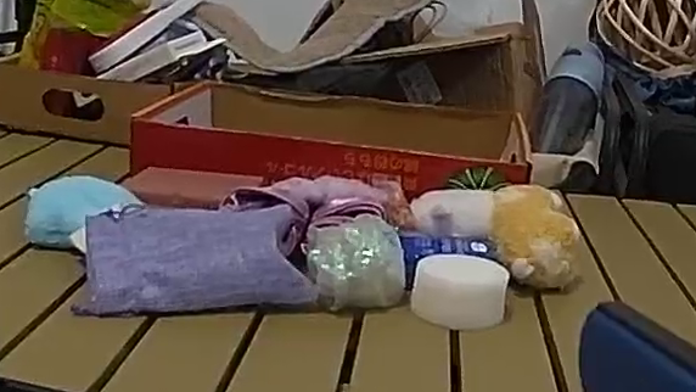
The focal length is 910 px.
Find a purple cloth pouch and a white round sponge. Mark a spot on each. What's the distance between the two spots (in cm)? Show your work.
Purple cloth pouch: at (152, 262), depth ≈ 54.2 cm
White round sponge: at (456, 290), depth ≈ 53.5 cm
Gap across the image ≈ 18.5 cm
Depth gap = 54.2 - 53.5 = 0.7 cm
Straight-line distance = sqrt(gap across the image^2 + depth gap^2) = sqrt(18.5^2 + 0.7^2) = 18.5 cm
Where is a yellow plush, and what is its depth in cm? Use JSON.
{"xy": [538, 240], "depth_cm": 60.1}
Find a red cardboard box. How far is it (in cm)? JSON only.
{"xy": [186, 141], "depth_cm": 74.1}
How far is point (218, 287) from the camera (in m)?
0.540
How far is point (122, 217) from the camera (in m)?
0.584
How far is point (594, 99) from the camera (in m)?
1.048
